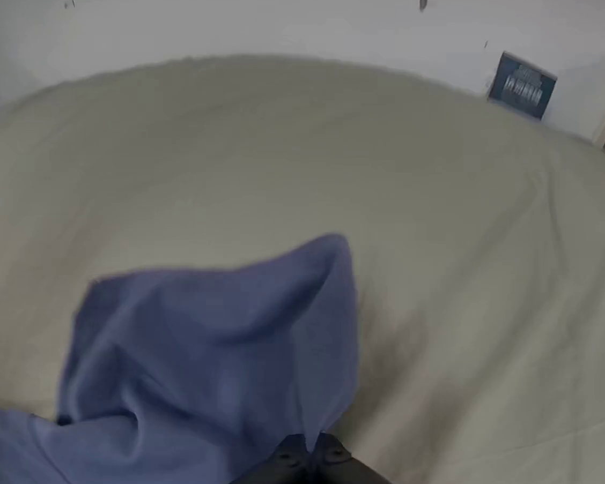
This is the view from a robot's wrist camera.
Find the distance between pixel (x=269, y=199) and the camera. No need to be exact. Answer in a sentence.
From the lens, pixel (x=269, y=199) is about 23cm away.
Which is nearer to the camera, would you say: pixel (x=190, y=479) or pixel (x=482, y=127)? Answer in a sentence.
The nearer to the camera, of pixel (x=190, y=479) and pixel (x=482, y=127), is pixel (x=190, y=479).
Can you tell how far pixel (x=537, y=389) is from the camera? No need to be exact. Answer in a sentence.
Seen from the camera, pixel (x=537, y=389) lies at a depth of 13cm.
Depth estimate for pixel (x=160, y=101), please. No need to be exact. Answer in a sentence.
Along the camera's viewing axis, pixel (x=160, y=101) is 41cm out.
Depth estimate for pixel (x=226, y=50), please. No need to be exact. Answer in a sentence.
Looking through the camera, pixel (x=226, y=50) is about 72cm away.
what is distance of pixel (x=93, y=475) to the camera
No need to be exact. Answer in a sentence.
Along the camera's viewing axis, pixel (x=93, y=475) is 9cm out.
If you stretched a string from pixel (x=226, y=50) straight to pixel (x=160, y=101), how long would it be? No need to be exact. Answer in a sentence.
distance from pixel (x=226, y=50) to pixel (x=160, y=101) is roughly 44cm
